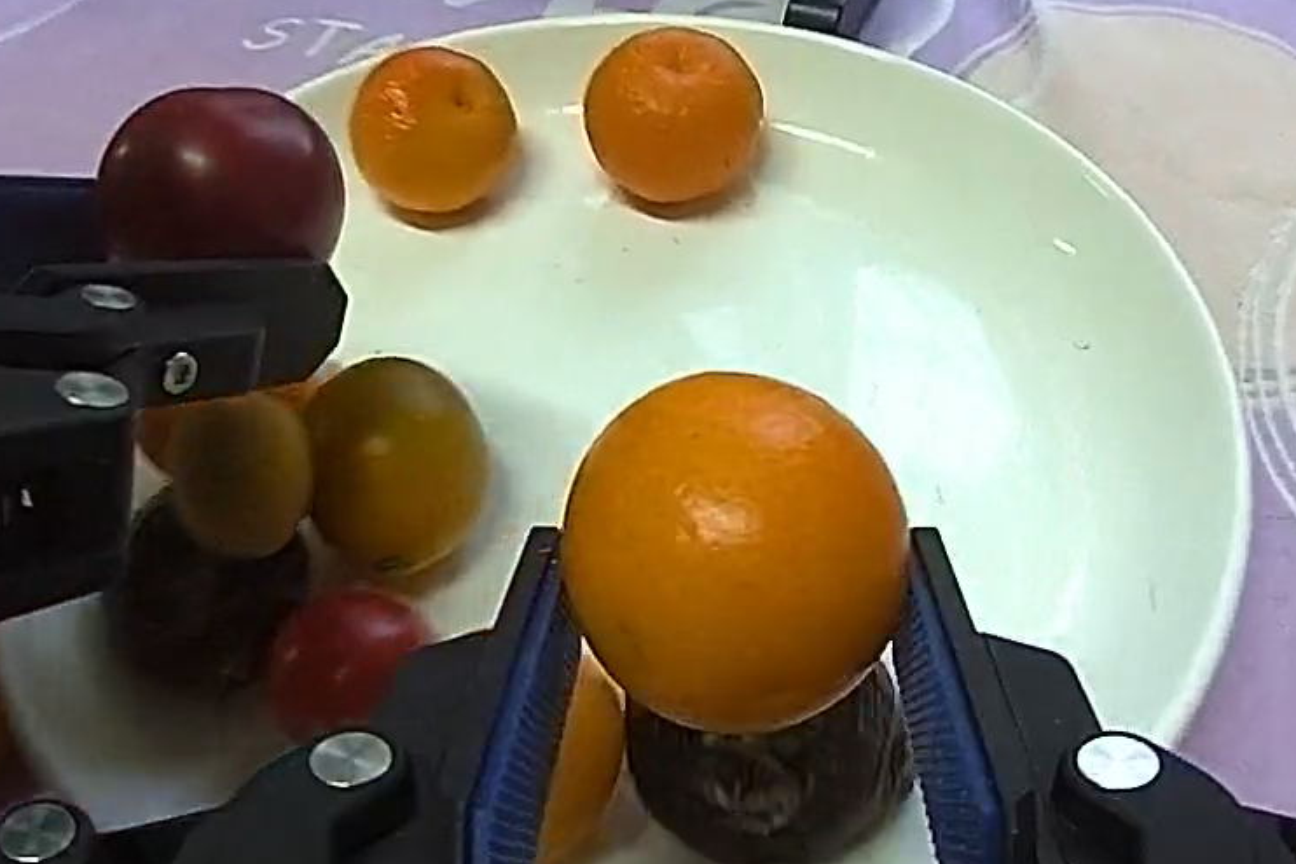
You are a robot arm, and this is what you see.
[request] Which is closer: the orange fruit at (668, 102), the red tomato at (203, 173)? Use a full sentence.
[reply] Measured from the camera, the closer of the orange fruit at (668, 102) and the red tomato at (203, 173) is the red tomato.
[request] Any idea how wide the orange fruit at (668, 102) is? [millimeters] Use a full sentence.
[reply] To fit around the orange fruit at (668, 102), the fingers should spread 45 mm.
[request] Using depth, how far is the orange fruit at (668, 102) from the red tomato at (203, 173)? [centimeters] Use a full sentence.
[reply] The vector from the orange fruit at (668, 102) to the red tomato at (203, 173) has a length of 13.9 cm.
